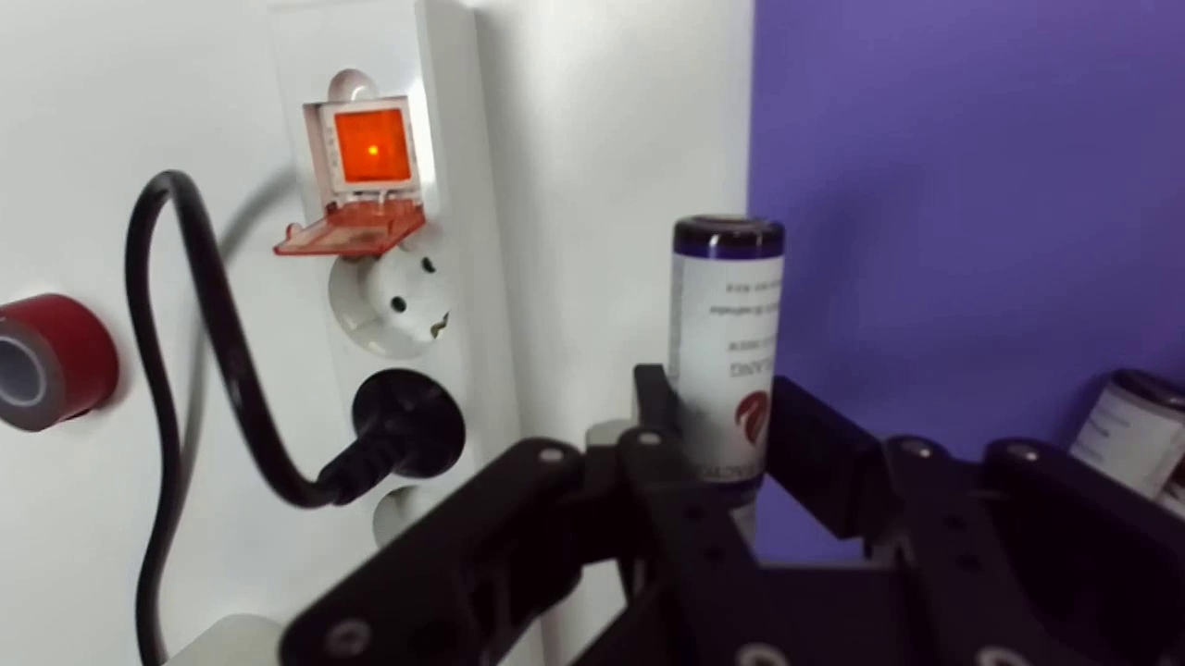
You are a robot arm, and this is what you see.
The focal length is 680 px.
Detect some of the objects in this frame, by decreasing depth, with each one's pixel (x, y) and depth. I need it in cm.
red tape roll: [58, 362], 27.1 cm
white power strip: [433, 304], 22.6 cm
black power plug: [405, 423], 21.3 cm
purple mat: [981, 203], 20.4 cm

